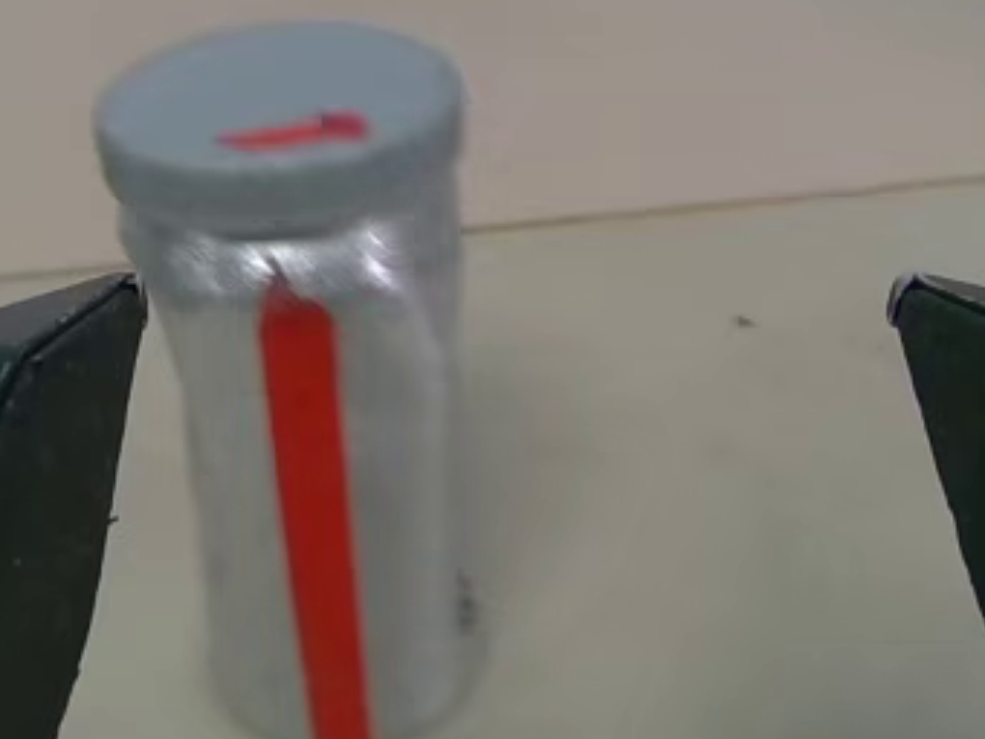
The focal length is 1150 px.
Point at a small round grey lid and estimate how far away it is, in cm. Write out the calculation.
Position in the image: (294, 126)
Edges: (100, 152), (462, 104)
Span in pixels = √((462 − 100)² + (152 − 104)²) = 365 px
Real span ≈ 5.0 cm
Distance from the camera = focal length × real span / span in pixels = 1150 × 5.0 / 365 = 15.8 cm
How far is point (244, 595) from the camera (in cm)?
17.9
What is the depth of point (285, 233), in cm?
15.1
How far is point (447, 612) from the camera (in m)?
0.191
